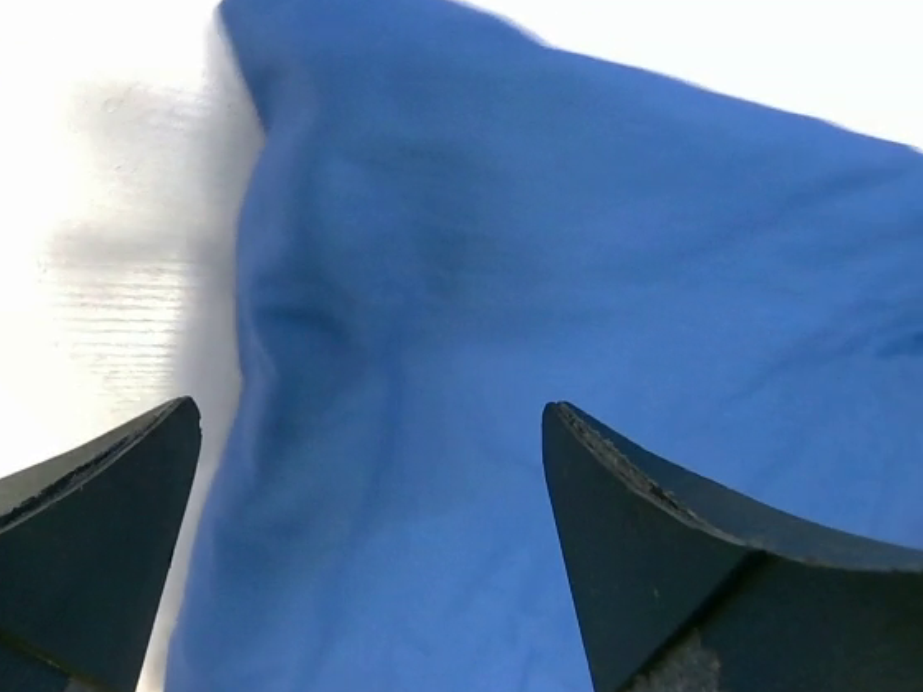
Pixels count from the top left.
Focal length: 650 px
In which lateral direction, left or right, does the blue cloth at [498, 224] sit relative to the gripper?

right

What's the distance to the blue cloth at [498, 224] from the camera position? I need it in cm. Round it. Leave out the unit.

25

